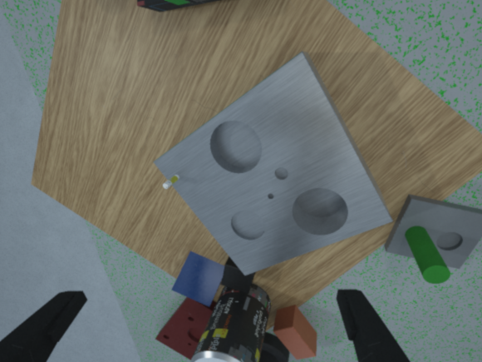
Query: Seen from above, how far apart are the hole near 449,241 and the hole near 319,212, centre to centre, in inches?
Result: 5.5
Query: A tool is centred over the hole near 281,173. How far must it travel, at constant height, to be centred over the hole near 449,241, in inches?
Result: 7.2
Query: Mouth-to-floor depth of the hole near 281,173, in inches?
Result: 0.2
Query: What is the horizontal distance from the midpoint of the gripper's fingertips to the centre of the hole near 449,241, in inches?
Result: 7.5
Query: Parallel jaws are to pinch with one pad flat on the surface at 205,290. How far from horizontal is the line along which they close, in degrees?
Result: 45
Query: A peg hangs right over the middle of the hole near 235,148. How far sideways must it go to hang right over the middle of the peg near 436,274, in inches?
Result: 7.7
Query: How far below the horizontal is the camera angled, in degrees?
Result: 60
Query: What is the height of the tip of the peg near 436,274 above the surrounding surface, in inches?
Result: 2.3
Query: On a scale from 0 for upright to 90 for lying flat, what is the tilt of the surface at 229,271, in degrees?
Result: 89
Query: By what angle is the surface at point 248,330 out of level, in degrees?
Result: 90
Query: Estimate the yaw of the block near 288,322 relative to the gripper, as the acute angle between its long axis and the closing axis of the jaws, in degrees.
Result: 56
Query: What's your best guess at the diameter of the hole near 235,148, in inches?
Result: 1.7
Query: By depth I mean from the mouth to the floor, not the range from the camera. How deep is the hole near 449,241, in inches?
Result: 0.2
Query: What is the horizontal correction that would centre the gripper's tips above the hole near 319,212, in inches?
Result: 2.2
